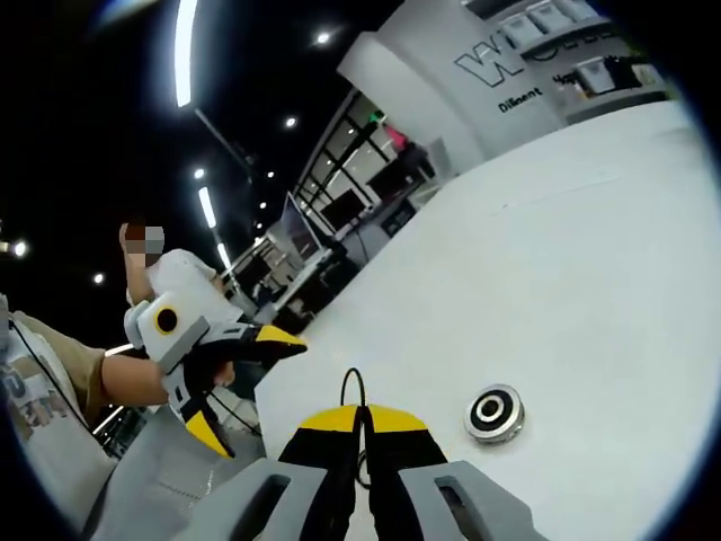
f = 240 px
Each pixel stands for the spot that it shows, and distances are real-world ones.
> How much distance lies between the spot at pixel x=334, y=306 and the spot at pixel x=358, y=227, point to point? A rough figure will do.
They're about 62 inches apart.
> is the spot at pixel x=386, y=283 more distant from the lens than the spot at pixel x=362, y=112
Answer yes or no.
No
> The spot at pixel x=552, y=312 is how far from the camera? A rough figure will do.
Depth: 6 inches.
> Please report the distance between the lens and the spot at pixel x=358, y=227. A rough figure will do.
83 inches, roughly.
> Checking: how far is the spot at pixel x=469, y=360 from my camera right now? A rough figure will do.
Roughly 8 inches.
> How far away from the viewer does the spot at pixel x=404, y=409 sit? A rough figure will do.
Close to 8 inches.
